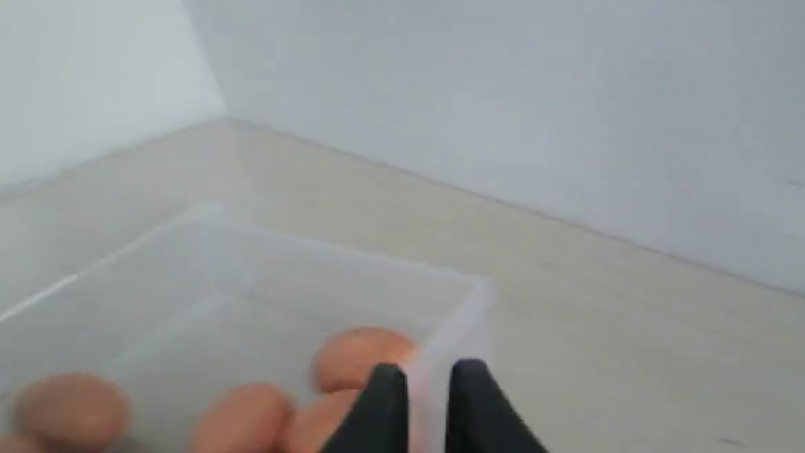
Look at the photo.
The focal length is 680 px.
The hand-frame displacement from the fingertips to the brown egg at <235, 435> is 8.0 cm left, 11.3 cm down and 14.3 cm forward.
